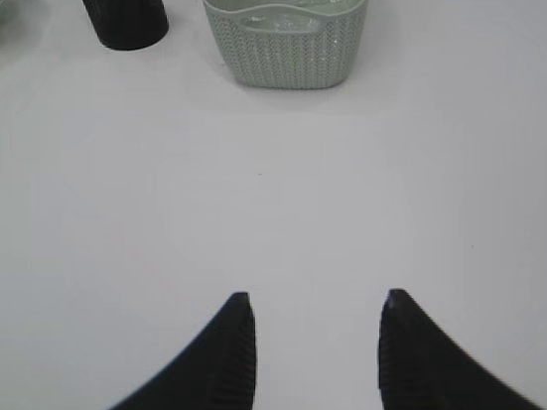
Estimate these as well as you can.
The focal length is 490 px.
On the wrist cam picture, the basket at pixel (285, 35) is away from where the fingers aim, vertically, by one inch up.
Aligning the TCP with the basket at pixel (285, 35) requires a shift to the left.
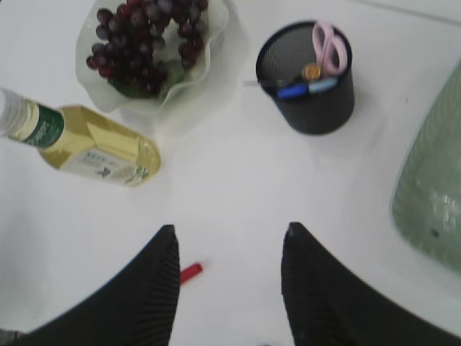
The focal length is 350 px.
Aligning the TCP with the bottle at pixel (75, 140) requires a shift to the left.
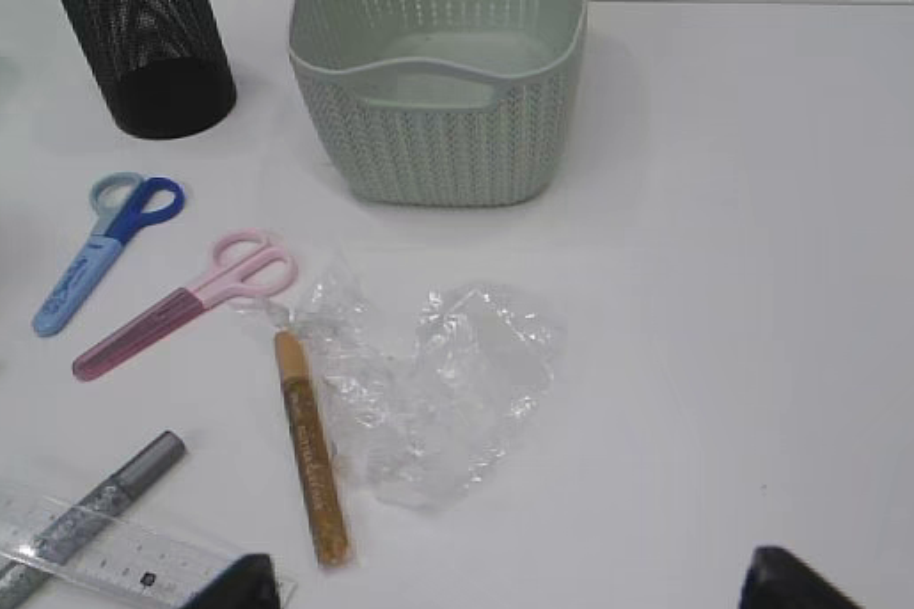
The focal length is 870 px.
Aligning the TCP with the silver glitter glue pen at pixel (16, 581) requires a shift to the left.
